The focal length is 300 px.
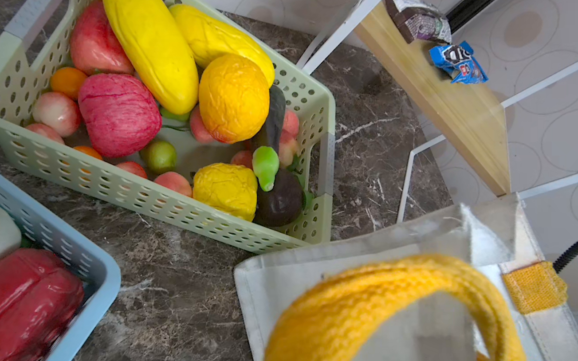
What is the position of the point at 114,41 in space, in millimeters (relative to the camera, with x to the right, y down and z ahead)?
(-161, -118, 272)

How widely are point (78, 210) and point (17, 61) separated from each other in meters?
0.115

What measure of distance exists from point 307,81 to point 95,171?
0.265 metres

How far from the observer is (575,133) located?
0.591 m

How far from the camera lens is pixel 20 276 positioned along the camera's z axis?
0.538ft

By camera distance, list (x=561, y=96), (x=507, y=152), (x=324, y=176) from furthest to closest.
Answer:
(x=561, y=96), (x=507, y=152), (x=324, y=176)

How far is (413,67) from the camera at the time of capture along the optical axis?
369mm

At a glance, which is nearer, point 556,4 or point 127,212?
point 127,212

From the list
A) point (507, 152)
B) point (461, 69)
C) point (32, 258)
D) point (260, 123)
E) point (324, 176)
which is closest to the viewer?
point (32, 258)

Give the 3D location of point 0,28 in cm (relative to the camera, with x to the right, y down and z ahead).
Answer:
(-27.3, -13.4, 27.1)

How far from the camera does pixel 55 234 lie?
7.00 inches

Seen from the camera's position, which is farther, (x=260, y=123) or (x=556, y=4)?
(x=556, y=4)

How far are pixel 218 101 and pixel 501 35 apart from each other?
2.177 feet

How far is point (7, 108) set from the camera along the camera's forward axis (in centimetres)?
20.6

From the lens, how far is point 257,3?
50.5 centimetres

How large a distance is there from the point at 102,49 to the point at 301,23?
1.283 ft

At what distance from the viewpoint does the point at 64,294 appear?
17.6 cm

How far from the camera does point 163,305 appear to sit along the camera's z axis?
26.1 centimetres

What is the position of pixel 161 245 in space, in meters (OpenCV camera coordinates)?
(-0.127, 0.060, 0.281)

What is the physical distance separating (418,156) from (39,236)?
648 mm

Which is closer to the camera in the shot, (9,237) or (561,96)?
(9,237)

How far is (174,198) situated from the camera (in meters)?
0.227

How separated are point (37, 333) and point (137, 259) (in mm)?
105
